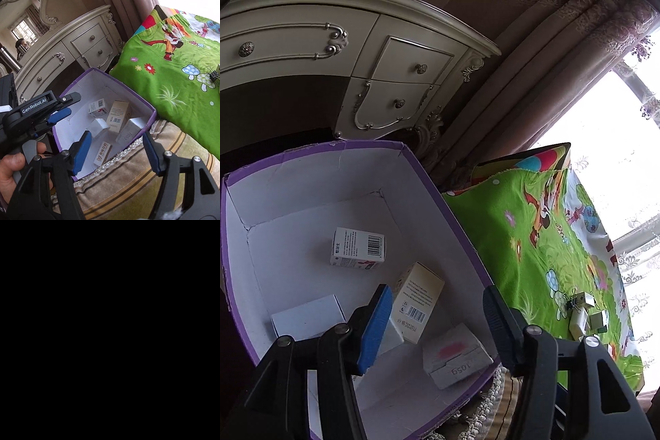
Going straight from pixel column 166, row 33 to the purple box located at column 132, row 92 covers 11 inches.
Going straight from pixel column 128, row 174 to pixel column 65, row 123 covers 14 inches.
Going straight from pixel column 133, row 175 to pixel column 149, row 100 covers 6 inches.
Going straight from pixel column 42, row 105 to pixel column 115, row 88 covers 11 inches.
When pixel column 65, row 123 and pixel column 149, row 100 are compared by distance to the camera, the closer is pixel column 149, row 100.
The depth of the purple box located at column 132, row 92 is 9 inches.
Pixel column 133, row 175 is at a depth of 4 inches.
The depth of pixel column 128, row 174 is 4 inches.
